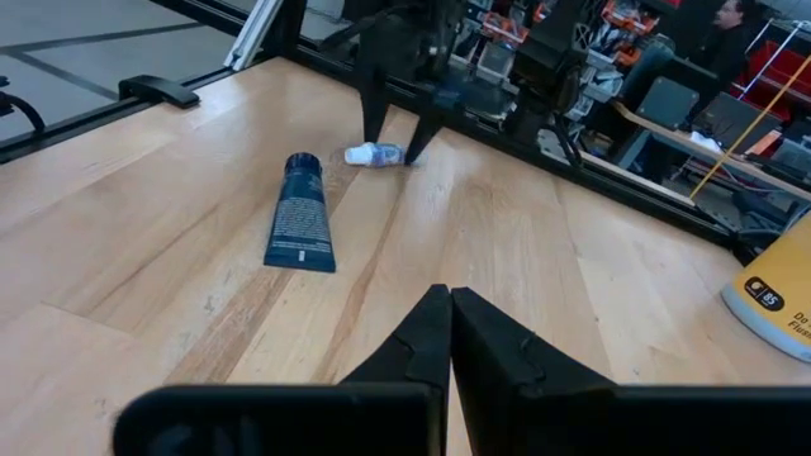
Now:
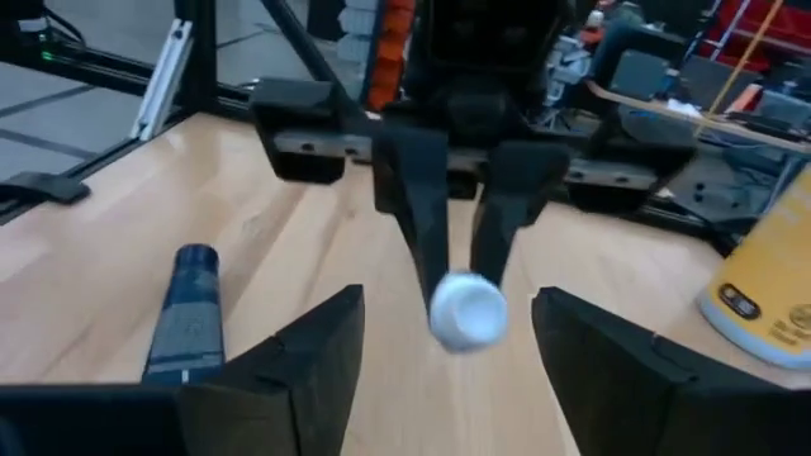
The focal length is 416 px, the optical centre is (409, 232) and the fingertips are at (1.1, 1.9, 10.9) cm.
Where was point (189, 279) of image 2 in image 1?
[303, 179]
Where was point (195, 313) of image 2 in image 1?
[309, 207]
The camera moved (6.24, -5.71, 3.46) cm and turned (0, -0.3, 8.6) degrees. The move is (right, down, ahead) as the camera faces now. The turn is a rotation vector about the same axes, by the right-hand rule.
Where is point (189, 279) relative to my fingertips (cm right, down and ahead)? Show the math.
Match in image 1: (303, 179)
Lens distortion: small
Without the rotation = (303, 179) rotated by (0, 0.3, -8.6) degrees = (299, 195)
Parallax in x = 299 - 189 = 110 px
Pixels from centre = 299 - 409 = -110 px
Depth = (focal length × move right - pixels from centre × move ahead) / parallax = (416 × 6.24 - (-110) × 3.46) / 110 = (2595.84 - (-380.6)) / 110 = 2976.44 / 110 = 27.1 cm
Right of the camera ≈ -14.5 cm
Down from the camera ≈ 3.1 cm
From the fingertips = (right, down, depth) - fingertips = (-14.5, 3.1, 27.1) - (1.1, 1.9, 10.9) = (-15.6, 1.2, 16.2) cm
Is that point where the fingertips would close? no
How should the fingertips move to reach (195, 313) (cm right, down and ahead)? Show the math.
Match in image 1: (309, 207)
Lens distortion: small
Without the rotation = (309, 207) rotated by (0, 0.3, -8.6) degrees = (309, 222)
Parallax in x = 309 - 195 = 114 px
Pixels from centre = 309 - 409 = -100 px
Depth = (focal length × move right - pixels from centre × move ahead) / parallax = (416 × 6.24 - (-100) × 3.46) / 114 = (2595.84 - (-346)) / 114 = 2941.84 / 114 = 25.8 cm
Right of the camera = (x - centre x) × depth / focal length = (195 - 409) × 25.8 / 416 = -13.3 cm
Down from the camera = (y - centre y) × depth / focal length = (313 - 232) × 25.8 / 416 = 5.0 cm
From the fingertips = (right, down, depth) - fingertips = (-13.3, 5.0, 25.8) - (1.1, 1.9, 10.9) = (-14.4, 3.1, 14.9) cm
Is that point where the fingertips would close? no
